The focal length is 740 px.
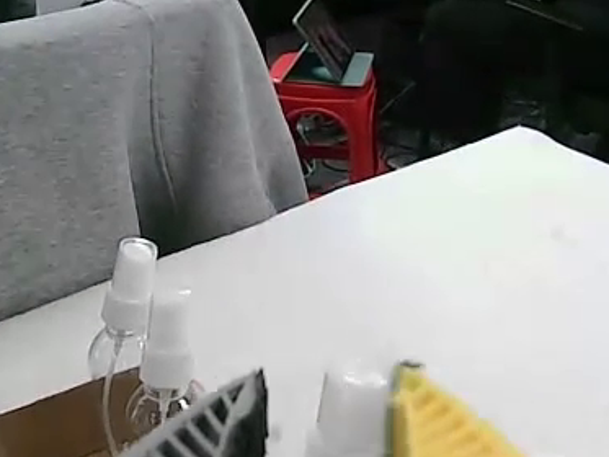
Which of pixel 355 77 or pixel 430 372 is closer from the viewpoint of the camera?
pixel 430 372

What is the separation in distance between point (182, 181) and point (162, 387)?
0.998ft

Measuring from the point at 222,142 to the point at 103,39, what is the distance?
0.418 feet

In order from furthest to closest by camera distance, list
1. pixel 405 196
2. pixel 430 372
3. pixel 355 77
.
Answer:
pixel 355 77 > pixel 405 196 > pixel 430 372

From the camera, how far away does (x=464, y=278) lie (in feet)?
1.909

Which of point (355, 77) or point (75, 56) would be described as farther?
point (355, 77)

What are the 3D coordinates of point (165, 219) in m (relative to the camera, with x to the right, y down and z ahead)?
(-0.118, -0.008, 0.628)

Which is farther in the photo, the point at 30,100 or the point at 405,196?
the point at 405,196

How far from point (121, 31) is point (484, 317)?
33.2cm

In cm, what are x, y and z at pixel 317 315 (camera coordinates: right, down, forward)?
(1.0, 6.5, 54.9)

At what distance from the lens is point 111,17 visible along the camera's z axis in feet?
1.724

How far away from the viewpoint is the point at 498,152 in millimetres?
777

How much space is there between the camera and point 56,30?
50.5cm

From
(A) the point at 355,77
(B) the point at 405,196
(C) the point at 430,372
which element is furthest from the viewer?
(A) the point at 355,77

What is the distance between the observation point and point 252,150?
624 millimetres

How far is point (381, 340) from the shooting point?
52.2 centimetres

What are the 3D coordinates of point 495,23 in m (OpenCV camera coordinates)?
(0.404, -0.434, 1.555)

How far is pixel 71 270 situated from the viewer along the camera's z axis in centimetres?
56.6

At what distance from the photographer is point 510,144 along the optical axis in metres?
0.792

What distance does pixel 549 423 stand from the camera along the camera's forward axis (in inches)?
17.65

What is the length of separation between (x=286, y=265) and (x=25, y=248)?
0.657ft

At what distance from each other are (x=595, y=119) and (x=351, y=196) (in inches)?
37.76

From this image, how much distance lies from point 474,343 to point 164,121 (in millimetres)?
291
